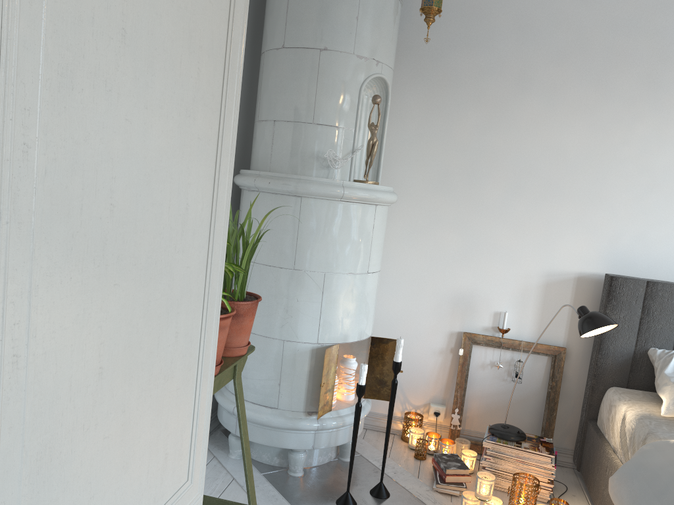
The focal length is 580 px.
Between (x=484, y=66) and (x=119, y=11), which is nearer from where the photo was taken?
(x=119, y=11)

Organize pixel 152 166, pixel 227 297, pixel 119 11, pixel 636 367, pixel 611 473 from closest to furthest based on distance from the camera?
pixel 119 11 < pixel 152 166 < pixel 227 297 < pixel 611 473 < pixel 636 367

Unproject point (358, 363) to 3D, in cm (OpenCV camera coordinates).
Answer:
(10, 49, 286)

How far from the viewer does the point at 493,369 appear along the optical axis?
314cm

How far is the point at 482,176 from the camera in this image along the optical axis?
3.05 m

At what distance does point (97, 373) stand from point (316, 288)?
1.90 m

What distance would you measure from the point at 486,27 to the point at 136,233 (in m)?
2.78

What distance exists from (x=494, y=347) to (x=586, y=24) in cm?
169

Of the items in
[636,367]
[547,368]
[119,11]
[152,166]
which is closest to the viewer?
[119,11]

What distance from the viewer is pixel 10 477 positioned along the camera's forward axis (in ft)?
1.65

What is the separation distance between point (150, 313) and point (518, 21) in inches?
111

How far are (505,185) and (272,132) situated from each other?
1267 mm

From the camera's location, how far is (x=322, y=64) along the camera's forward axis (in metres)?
2.44

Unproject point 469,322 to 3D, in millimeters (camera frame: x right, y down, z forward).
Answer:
(714, 319, 3140)

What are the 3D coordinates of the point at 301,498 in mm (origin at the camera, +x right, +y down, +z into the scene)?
(-151, 992, 2461)

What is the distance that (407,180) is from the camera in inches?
123

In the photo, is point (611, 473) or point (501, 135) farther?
point (501, 135)

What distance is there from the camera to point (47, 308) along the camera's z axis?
20.7 inches

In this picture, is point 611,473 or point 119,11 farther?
point 611,473

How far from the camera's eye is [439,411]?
10.4ft

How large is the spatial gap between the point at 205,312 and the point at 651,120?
2.76m

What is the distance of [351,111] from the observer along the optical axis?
250cm

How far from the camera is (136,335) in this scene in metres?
0.69
